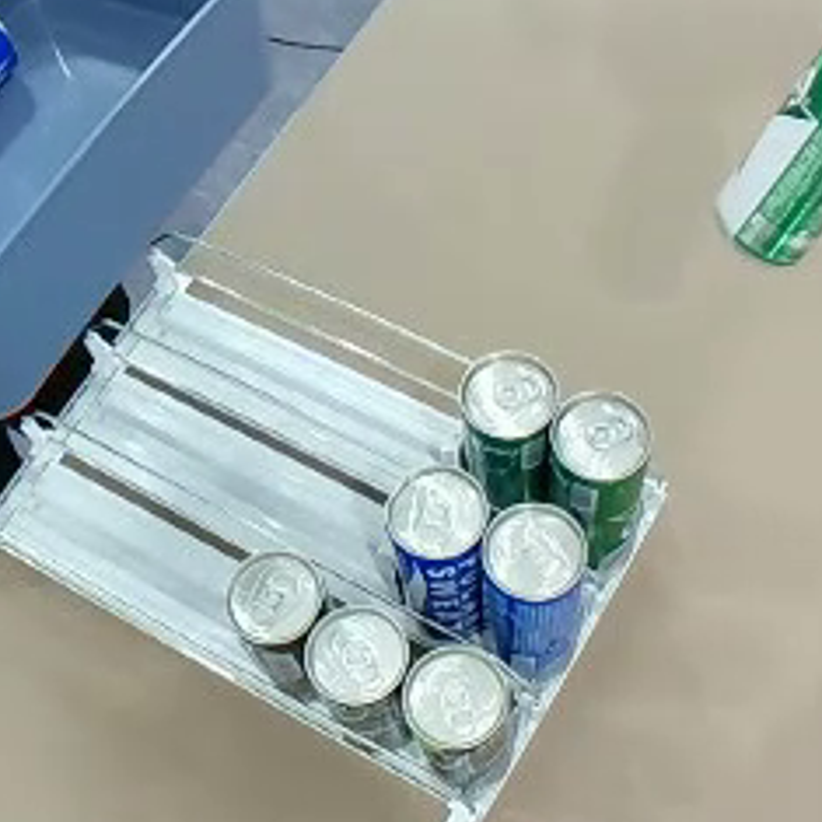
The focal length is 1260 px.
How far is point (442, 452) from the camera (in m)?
0.78
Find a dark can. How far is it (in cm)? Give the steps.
Location: (603, 438)
Endpoints: (554, 482), (641, 482)
Size in the image = 641 - 554 = 87 px
Actual size ≈ 4.5 cm
Distance = focal length × actual size / size in the image = 1260 × 4.5 / 87 = 65.2 cm
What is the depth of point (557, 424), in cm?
62.5
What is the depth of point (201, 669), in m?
0.76
